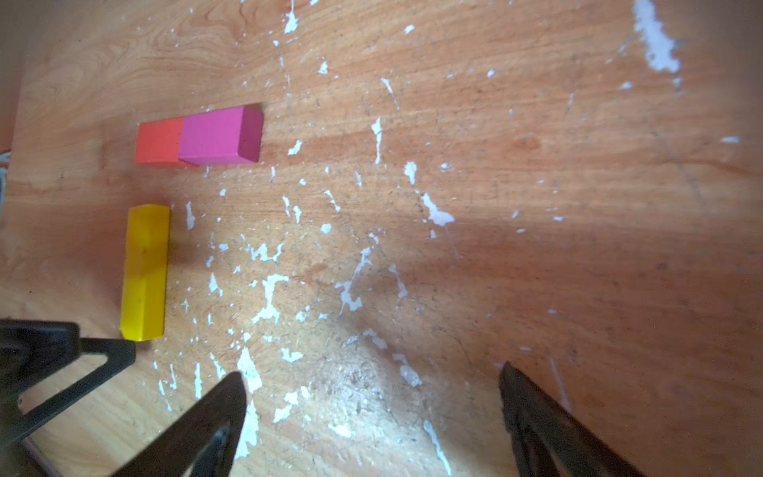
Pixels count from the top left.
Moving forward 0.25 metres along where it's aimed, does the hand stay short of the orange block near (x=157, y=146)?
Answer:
No.
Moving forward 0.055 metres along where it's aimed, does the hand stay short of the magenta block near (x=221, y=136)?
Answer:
Yes.
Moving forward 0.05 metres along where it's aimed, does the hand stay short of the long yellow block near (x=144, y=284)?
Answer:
Yes.
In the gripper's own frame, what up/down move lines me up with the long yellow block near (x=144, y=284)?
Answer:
You'd move 2.8 centimetres down.
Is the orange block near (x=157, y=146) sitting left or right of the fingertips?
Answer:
Hmm, left.
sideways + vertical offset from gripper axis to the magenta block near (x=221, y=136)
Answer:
Move 9.6 centimetres to the left and 6.4 centimetres up.
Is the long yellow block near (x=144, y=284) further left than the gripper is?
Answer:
Yes.
